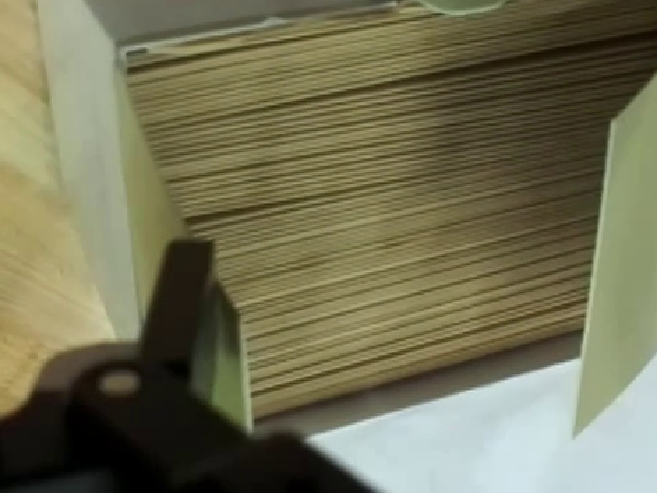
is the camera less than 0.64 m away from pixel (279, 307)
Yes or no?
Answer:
Yes.
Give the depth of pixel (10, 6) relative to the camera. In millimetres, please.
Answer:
341 mm.
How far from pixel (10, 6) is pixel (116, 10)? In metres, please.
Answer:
0.133 m.
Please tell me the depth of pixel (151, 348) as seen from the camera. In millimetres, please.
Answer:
125 mm.
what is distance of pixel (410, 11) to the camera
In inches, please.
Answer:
9.1 in.
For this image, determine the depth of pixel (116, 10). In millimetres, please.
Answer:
226 mm.
